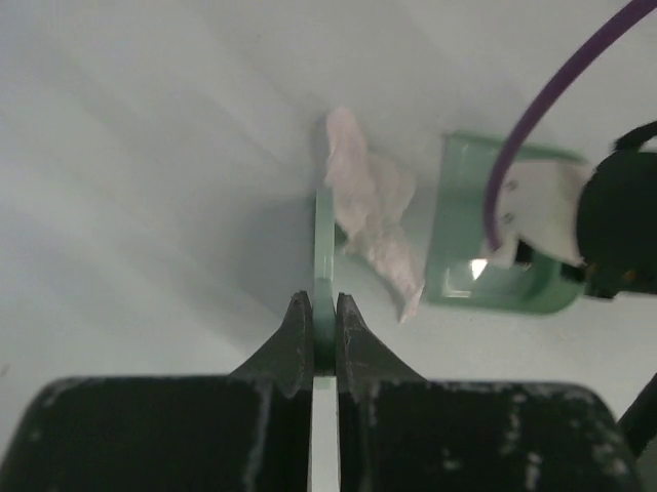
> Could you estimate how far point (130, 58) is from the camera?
about 0.279m
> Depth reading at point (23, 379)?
about 0.284m
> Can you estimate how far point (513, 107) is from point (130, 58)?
about 0.295m
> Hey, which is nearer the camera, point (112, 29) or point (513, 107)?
point (112, 29)
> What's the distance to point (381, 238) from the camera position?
about 0.322m
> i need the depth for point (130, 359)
about 0.295m
